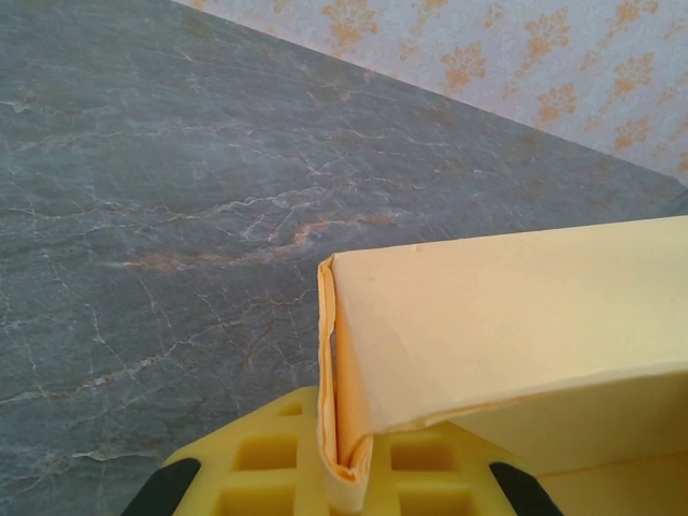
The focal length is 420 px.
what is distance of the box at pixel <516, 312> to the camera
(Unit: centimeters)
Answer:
6.6 cm
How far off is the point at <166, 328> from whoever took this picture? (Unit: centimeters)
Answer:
17.2 cm
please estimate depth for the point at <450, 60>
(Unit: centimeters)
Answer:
47.1 cm
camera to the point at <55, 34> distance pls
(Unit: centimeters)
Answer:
27.6 cm
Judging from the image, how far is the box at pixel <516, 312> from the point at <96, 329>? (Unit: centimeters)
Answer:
15.4 cm
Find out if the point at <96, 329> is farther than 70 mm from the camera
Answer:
yes
